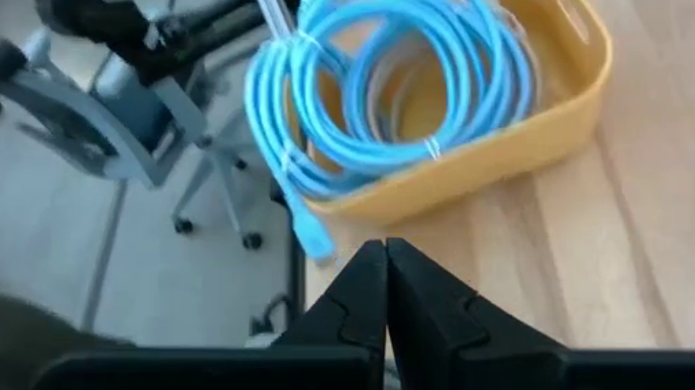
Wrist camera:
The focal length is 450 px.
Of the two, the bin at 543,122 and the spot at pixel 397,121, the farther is the spot at pixel 397,121.
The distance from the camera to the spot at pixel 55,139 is 45.4 inches.
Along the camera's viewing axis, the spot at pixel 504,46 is 10.9 inches out.
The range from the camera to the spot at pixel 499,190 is 12.1 inches.
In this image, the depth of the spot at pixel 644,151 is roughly 10.6 inches.
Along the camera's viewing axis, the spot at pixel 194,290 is 61.1 inches out.
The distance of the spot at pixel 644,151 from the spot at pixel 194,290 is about 59.6 inches.
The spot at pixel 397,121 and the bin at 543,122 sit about 5.4 inches from each other.
